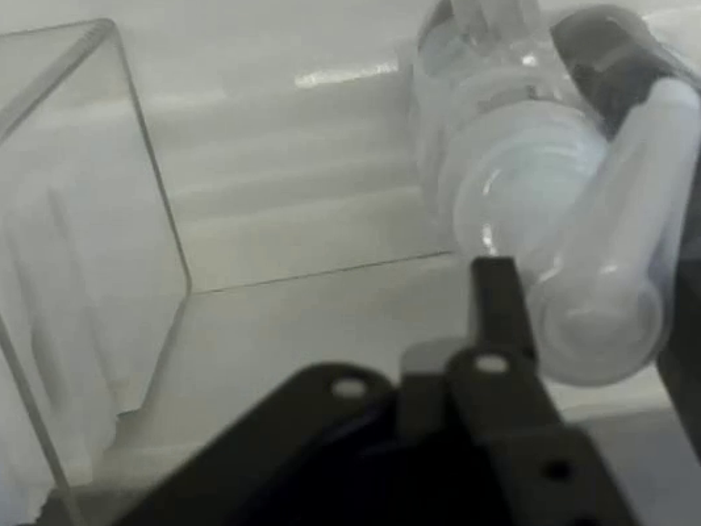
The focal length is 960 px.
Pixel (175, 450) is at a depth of 30.7 cm.
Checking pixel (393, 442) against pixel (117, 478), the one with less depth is pixel (393, 442).
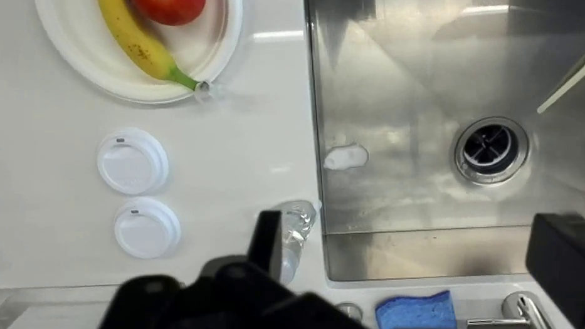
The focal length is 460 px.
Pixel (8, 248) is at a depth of 67.5 cm.
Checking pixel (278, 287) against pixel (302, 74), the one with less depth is pixel (278, 287).
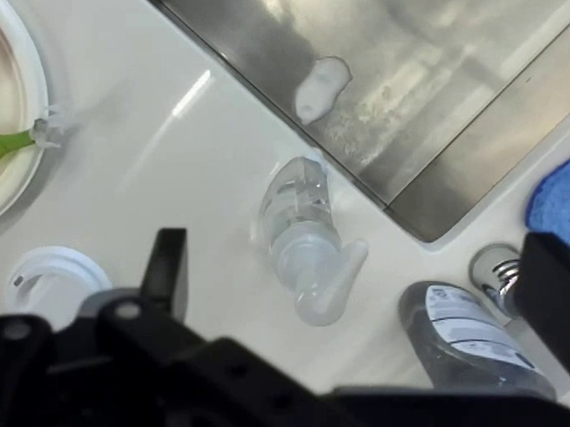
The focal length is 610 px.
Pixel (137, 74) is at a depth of 46.0 cm.
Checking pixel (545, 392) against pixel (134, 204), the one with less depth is pixel (545, 392).
